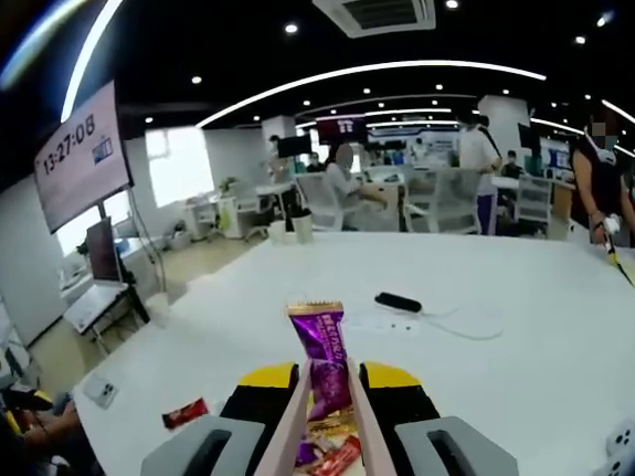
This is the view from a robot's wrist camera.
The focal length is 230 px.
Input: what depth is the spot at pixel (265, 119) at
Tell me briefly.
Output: About 19.8 feet.
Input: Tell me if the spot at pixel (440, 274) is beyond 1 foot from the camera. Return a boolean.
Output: true
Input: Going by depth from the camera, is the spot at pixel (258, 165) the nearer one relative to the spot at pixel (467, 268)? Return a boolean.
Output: false
